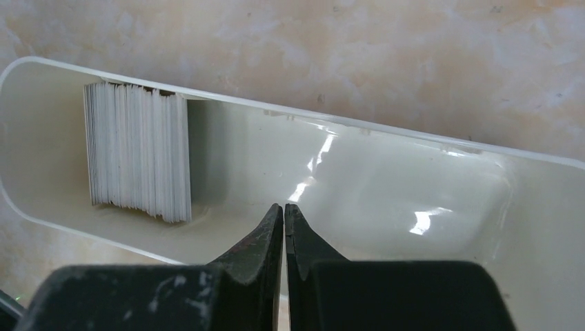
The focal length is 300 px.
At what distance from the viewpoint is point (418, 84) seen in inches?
7.92

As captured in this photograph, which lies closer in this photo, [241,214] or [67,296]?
[67,296]

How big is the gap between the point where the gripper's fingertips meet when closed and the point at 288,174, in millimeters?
83

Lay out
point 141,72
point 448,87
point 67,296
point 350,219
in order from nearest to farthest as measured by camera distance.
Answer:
point 67,296 < point 448,87 < point 350,219 < point 141,72

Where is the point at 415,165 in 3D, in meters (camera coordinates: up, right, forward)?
(0.001, 0.086, 0.209)

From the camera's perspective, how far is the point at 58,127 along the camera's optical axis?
0.713 ft

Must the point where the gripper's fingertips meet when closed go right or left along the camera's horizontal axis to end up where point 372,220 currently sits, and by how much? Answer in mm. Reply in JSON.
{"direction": "right", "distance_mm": 63}

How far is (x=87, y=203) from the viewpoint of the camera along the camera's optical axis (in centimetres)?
21.7

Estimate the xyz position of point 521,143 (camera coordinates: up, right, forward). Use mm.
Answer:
(15, 150, 192)

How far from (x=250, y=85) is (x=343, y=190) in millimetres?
106

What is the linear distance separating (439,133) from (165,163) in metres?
0.185

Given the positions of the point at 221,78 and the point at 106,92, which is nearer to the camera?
the point at 106,92

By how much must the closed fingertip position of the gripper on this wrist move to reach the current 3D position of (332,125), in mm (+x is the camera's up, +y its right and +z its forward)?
(51, 33, 69)

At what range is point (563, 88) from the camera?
18.3cm

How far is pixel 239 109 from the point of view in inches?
9.12

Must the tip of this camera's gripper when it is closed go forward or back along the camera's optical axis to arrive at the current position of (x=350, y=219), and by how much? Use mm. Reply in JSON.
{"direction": "forward", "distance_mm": 76}

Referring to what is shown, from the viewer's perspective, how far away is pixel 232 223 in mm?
245

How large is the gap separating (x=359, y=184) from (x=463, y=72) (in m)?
0.102

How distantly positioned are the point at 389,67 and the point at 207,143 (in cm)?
14.9

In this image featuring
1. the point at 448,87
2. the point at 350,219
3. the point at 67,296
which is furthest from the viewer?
the point at 350,219

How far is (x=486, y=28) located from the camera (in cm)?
18.8

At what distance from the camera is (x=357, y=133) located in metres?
0.215

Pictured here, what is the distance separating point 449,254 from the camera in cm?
21.2

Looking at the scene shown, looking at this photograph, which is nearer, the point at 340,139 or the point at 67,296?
the point at 67,296

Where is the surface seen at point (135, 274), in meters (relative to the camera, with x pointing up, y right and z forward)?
(-0.012, -0.018, 0.033)

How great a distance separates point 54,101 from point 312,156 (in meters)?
0.189

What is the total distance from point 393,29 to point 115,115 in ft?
0.645
